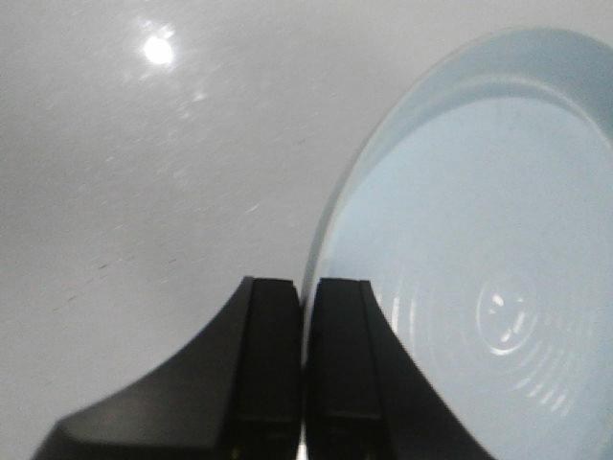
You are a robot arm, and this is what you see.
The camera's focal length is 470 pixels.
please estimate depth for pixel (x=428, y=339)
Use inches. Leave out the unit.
6.1
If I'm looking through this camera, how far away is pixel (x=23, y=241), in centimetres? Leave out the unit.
21.1
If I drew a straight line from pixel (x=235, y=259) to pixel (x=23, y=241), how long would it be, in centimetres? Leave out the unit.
9.5
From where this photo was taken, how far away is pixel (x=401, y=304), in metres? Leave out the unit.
0.149
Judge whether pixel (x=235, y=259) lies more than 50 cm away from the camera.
No
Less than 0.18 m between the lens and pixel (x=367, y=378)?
Yes
